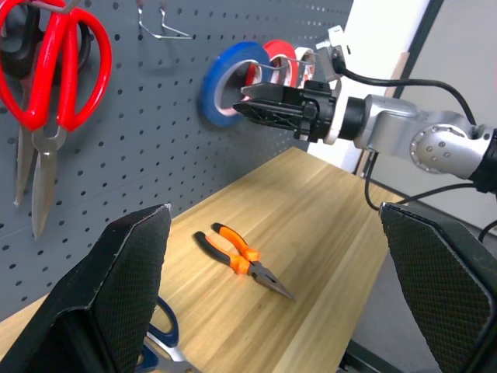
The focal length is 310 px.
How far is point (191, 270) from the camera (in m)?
0.383
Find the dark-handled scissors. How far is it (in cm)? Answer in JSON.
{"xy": [166, 339], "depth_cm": 30.1}
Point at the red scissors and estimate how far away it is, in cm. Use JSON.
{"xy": [60, 34], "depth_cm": 18.5}
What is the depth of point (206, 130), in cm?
42.9
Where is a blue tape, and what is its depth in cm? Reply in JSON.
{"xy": [245, 50], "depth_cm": 38.2}
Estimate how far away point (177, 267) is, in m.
0.383
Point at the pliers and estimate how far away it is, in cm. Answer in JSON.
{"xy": [245, 263], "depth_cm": 39.3}
